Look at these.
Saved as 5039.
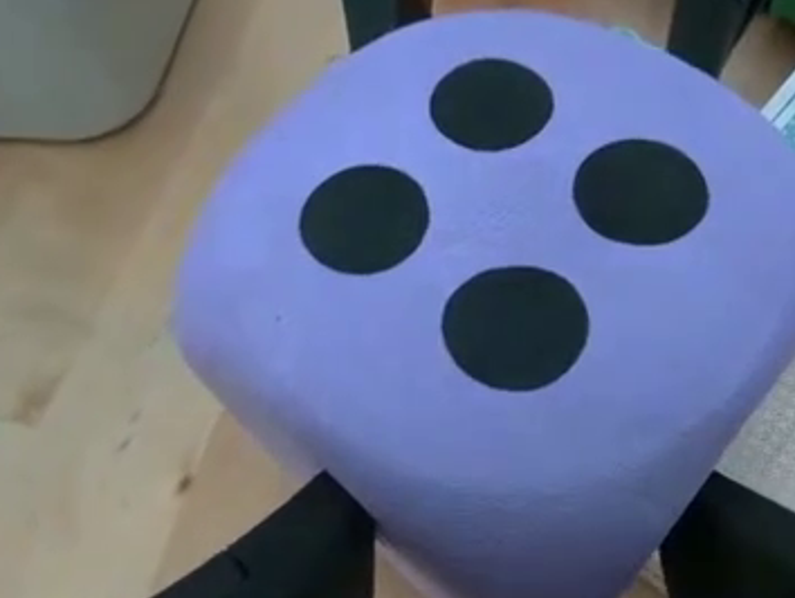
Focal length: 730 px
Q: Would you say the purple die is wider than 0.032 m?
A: yes
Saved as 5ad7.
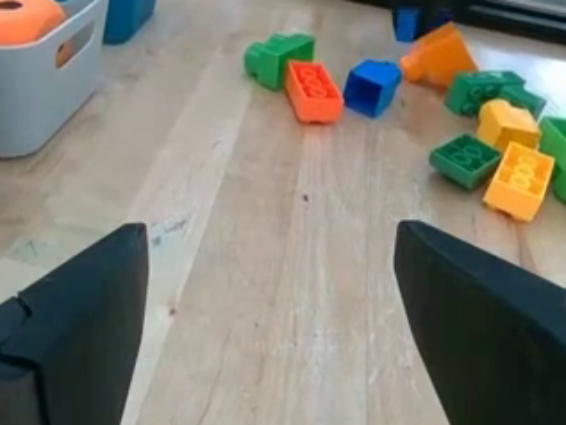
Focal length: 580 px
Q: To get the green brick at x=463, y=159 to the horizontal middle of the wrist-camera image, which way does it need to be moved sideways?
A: left
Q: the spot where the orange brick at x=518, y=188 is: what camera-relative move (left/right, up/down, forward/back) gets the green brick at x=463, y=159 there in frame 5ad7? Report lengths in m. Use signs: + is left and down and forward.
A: -0.026, 0.018, -0.027
